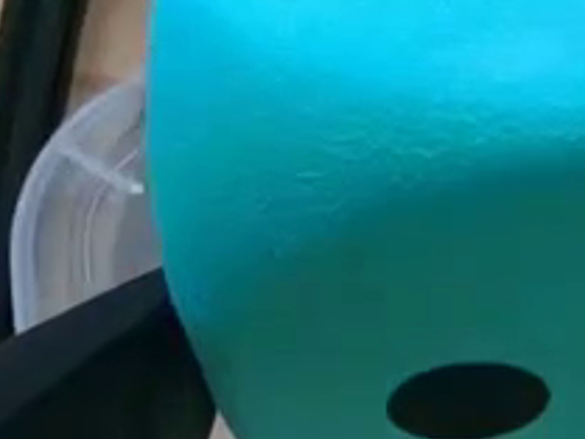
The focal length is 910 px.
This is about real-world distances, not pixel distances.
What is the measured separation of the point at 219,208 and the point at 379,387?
0.082 ft

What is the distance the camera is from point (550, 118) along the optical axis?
0.065 m

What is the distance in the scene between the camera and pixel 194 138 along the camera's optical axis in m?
0.076

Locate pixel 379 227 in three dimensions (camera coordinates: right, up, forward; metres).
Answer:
(0.007, -0.001, 0.072)

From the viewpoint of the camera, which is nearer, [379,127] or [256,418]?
[379,127]

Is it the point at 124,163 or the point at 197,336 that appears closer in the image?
the point at 197,336

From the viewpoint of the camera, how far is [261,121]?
0.235ft

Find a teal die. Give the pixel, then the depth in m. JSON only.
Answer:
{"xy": [561, 116], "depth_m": 0.065}

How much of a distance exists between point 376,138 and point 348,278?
0.52 inches

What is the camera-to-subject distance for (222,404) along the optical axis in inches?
3.65

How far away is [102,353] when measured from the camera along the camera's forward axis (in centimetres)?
8.3

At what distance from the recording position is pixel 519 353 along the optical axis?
83mm

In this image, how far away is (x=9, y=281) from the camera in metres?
0.329

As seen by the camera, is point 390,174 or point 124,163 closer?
point 390,174

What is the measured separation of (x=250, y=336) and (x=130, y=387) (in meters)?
0.012

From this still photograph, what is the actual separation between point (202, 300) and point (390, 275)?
0.055 ft

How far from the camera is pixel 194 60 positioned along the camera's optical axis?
0.076 meters

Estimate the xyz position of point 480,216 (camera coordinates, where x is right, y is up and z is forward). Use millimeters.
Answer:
(15, 0, 70)
